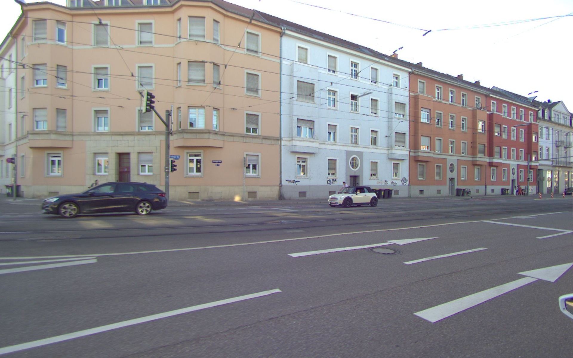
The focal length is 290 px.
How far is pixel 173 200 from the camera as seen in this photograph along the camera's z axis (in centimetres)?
1379

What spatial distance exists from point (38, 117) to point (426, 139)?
39851mm

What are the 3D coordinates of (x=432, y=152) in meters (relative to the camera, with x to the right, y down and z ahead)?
(18.94, -3.62, 38.60)

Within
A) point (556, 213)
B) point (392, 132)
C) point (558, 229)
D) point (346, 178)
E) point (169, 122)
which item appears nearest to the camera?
point (558, 229)

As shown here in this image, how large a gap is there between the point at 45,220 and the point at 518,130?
213 ft

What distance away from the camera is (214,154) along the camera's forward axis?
77.5 feet

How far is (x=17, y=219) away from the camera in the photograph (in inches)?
392

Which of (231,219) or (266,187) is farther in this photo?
(266,187)

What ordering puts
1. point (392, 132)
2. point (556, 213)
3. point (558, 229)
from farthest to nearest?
1. point (392, 132)
2. point (556, 213)
3. point (558, 229)

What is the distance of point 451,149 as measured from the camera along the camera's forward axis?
41033 mm

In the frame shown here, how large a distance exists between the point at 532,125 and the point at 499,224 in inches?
2240

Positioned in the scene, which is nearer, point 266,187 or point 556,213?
point 556,213

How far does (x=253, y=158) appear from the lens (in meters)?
25.6

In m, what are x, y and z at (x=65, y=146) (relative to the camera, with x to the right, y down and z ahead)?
(-18.27, -2.76, 24.04)

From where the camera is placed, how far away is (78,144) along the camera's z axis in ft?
78.6

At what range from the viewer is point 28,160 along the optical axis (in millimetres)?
24674

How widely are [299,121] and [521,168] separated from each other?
47567 millimetres

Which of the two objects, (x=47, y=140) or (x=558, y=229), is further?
(x=47, y=140)

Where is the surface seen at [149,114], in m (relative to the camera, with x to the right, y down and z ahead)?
(-11.31, -5.21, 23.83)

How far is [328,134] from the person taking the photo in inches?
1181

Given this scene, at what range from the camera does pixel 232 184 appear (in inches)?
959

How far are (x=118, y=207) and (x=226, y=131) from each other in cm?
1278

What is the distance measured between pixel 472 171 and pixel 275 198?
34219 millimetres
